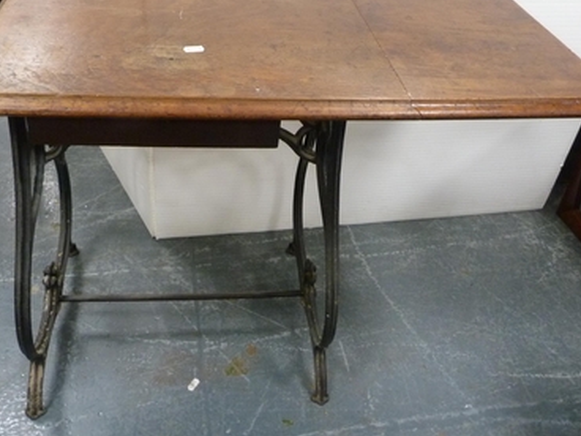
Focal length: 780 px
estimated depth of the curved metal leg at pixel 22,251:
115.5 centimeters
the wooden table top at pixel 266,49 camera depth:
107.2 centimeters
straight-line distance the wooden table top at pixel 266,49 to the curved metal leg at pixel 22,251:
46.6 centimeters
